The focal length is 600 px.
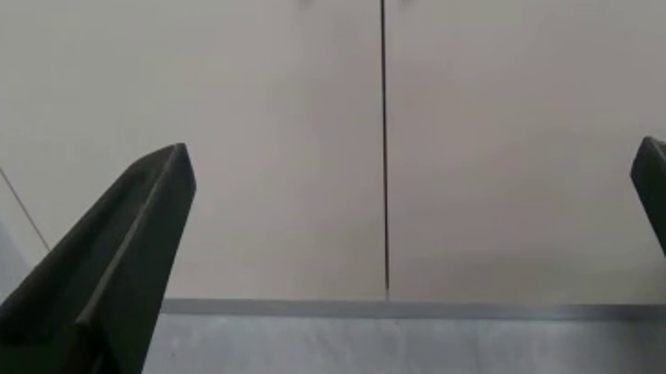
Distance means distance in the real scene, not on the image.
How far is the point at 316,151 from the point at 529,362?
0.45 metres

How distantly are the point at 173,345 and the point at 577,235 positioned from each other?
1.889ft

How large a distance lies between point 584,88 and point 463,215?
191mm

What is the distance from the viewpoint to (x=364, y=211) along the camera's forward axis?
0.64 metres

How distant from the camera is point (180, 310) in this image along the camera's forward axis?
2.943ft

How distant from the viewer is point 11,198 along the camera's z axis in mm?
676

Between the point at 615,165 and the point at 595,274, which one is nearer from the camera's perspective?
the point at 615,165

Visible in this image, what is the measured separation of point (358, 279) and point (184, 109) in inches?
11.86

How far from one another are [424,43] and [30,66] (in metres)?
0.35

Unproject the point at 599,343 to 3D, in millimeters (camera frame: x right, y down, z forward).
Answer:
(376, 222, 807)

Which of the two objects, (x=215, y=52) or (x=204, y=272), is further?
(x=204, y=272)

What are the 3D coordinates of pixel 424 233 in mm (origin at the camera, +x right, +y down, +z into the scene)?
(104, 53, 662)

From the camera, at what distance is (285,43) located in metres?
0.51

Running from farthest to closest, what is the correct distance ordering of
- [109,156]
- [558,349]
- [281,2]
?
[558,349], [109,156], [281,2]

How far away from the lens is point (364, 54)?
0.51m

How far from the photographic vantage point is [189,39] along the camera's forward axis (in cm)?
51.2

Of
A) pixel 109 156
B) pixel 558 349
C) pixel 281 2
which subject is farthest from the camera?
pixel 558 349

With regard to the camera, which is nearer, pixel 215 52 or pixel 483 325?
pixel 215 52

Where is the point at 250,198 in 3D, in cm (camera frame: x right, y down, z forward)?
(-8.7, 1.3, 64.4)

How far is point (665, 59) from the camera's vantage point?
18.95 inches

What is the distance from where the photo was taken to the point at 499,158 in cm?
57.5

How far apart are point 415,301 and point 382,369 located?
0.13 metres

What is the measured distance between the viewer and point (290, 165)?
0.60 meters
